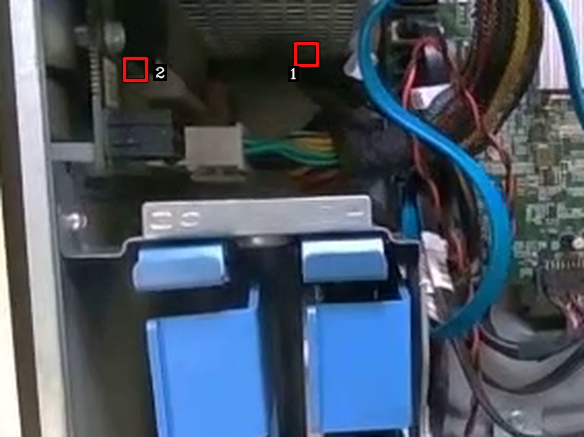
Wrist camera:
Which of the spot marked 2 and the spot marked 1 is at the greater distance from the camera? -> The spot marked 1
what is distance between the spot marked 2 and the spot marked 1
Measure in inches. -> 3.8 in
